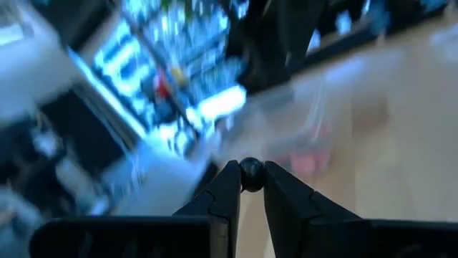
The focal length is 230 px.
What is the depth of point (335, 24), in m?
0.790
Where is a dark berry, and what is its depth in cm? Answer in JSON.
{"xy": [250, 172], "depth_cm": 10.2}
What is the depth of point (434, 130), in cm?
25.3
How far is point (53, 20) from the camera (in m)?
3.518
